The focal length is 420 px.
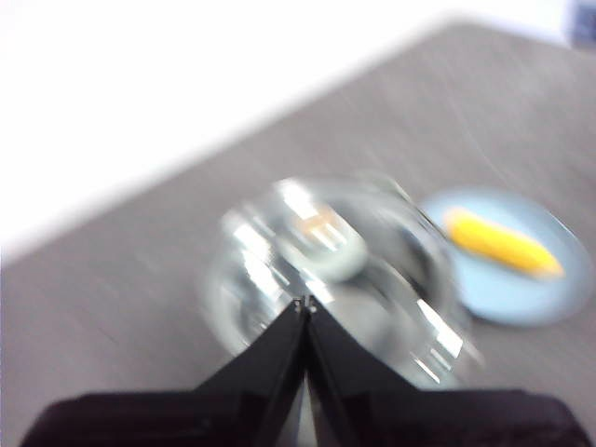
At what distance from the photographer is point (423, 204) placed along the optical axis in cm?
64.1

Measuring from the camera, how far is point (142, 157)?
792mm

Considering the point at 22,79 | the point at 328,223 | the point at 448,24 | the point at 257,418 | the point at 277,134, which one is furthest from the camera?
the point at 448,24

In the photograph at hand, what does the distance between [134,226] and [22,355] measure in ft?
0.803

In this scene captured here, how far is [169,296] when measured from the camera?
1.954ft

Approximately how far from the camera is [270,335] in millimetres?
101

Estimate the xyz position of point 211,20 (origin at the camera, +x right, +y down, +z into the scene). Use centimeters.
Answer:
(-16.1, -35.4, 73.6)

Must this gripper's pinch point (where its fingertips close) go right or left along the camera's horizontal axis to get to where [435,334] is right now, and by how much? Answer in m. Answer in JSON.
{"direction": "right", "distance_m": 0.108}

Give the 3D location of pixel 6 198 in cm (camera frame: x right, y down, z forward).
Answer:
(-47.7, -4.0, 67.9)

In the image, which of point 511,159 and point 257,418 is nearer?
point 257,418

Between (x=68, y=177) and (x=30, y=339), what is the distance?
279mm

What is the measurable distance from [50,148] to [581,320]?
78.2 cm

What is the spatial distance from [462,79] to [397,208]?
538 millimetres

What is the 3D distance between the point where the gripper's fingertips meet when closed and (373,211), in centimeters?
35.5

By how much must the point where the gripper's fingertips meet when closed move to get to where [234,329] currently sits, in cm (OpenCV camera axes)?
(-6.5, 6.6, 26.1)

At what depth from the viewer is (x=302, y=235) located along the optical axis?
375mm

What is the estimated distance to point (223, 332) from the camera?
1.243ft

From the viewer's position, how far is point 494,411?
54mm

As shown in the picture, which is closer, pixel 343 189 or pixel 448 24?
pixel 343 189

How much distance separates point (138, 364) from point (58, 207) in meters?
0.369

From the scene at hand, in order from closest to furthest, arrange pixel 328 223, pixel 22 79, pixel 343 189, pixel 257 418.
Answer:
pixel 257 418
pixel 328 223
pixel 343 189
pixel 22 79

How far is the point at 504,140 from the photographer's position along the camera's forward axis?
71.5 centimetres

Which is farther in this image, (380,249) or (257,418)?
(380,249)

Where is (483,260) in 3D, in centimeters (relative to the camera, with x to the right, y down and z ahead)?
(22.8, 4.6, 54.2)

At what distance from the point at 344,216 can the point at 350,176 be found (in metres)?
0.249

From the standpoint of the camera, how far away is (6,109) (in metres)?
0.622

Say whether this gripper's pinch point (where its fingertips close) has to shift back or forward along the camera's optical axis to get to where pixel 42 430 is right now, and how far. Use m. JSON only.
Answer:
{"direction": "back", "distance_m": 0.071}
